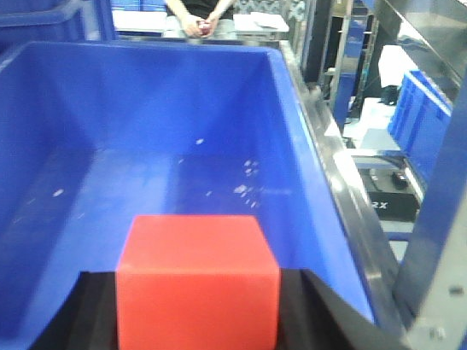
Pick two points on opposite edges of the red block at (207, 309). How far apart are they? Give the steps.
Actual size ≈ 3.2 cm
Endpoints: (117, 309), (278, 309)
Apparent size = 278 − 117 = 161 px
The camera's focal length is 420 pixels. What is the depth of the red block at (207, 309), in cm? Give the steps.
Distance from the camera = focal length × actual size / apparent size = 420 × 3.2 / 161 = 8.3 cm
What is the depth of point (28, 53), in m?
0.57
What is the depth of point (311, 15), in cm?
86.8
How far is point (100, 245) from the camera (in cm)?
49.9
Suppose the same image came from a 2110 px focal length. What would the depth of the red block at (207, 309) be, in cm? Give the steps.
Distance from the camera = focal length × actual size / apparent size = 2110 × 3.2 / 161 = 41.9 cm
